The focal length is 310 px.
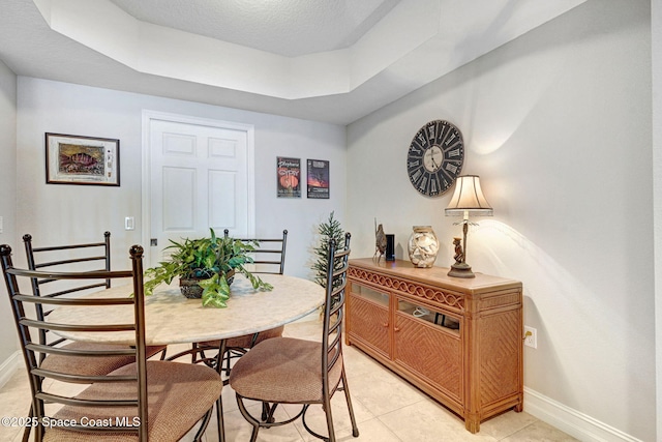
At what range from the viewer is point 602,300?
5.17 ft

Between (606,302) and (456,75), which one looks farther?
(456,75)

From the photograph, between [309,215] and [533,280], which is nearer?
[533,280]

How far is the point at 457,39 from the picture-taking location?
203cm

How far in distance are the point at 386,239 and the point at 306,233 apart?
3.83 ft

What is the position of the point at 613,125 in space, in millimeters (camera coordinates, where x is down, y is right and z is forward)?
(-478, 1422, 1544)

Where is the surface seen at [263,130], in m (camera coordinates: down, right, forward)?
(-1.00, -0.76, 3.43)

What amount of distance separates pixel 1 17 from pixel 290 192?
244 centimetres

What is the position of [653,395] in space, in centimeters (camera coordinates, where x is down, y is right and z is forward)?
(80, 148, 141)

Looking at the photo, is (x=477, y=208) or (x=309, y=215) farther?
(x=309, y=215)

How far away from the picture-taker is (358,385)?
7.11 feet

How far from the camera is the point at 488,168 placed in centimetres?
214

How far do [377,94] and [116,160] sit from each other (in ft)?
8.08

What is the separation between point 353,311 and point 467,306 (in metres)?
1.25

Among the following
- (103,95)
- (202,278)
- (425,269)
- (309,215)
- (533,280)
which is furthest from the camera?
(309,215)

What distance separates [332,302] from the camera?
133cm

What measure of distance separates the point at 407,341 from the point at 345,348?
0.82 meters

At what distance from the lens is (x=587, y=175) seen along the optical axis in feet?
5.39

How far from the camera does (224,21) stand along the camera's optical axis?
2.37 metres

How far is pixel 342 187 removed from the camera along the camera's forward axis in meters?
3.89

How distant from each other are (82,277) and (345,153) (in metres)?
3.33

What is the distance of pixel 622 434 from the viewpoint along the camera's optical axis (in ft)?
4.92

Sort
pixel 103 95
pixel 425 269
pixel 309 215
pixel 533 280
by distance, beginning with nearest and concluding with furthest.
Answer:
1. pixel 533 280
2. pixel 425 269
3. pixel 103 95
4. pixel 309 215
